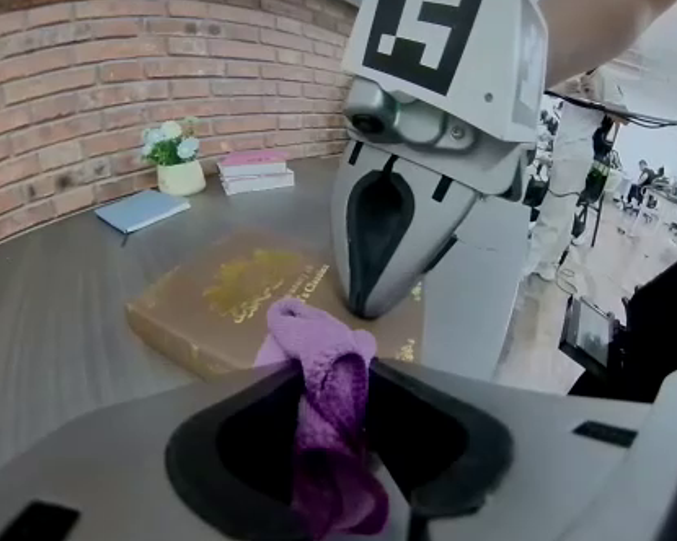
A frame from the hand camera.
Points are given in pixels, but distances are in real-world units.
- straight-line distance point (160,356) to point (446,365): 23 cm.
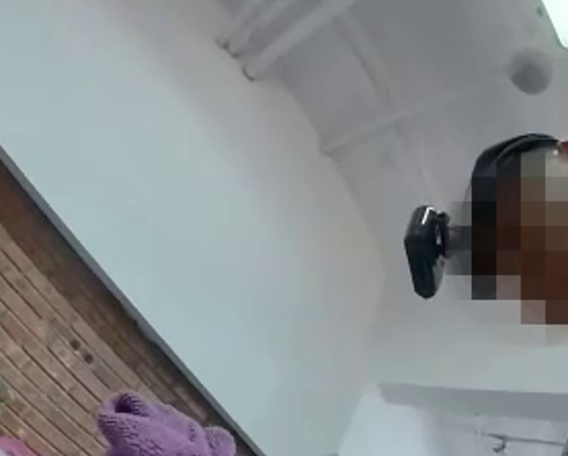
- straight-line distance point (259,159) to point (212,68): 53 cm.
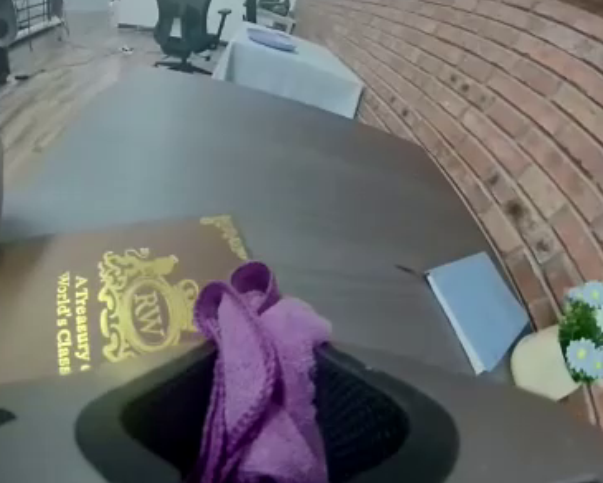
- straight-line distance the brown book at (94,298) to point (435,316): 35 cm.
